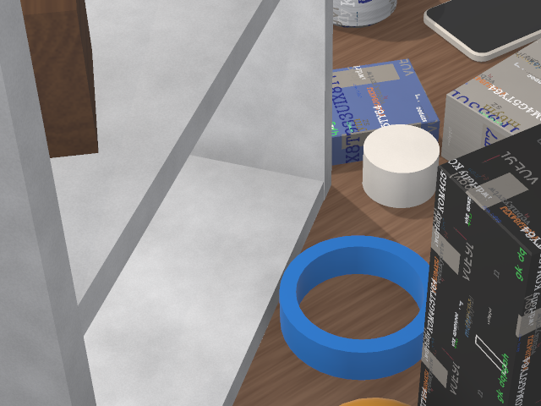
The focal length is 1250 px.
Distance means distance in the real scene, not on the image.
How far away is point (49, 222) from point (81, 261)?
5.9 centimetres

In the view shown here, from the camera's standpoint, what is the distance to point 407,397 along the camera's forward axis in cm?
71.3

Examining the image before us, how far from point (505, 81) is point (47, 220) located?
485mm

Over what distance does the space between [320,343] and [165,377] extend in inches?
3.54

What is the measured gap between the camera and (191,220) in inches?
31.60

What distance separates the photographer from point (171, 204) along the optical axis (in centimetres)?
81.4

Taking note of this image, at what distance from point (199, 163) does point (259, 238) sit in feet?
0.276

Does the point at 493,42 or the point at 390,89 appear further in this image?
the point at 493,42

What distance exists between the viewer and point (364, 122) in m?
0.857

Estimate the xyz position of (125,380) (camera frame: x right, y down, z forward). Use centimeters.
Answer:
(-8.1, 9.9, 70.6)

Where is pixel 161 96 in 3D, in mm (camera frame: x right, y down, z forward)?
(-49, -47, 558)

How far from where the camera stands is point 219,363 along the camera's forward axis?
2.342ft

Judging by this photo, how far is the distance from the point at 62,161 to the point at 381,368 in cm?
26.9

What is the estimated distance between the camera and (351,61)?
0.954 m

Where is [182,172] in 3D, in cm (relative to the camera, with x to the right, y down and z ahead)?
(-5.9, -2.0, 83.7)

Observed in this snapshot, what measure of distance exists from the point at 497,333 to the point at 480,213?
5.9 cm

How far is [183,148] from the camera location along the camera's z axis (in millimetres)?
544

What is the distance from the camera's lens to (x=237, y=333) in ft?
2.395

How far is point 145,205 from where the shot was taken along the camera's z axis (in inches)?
20.20
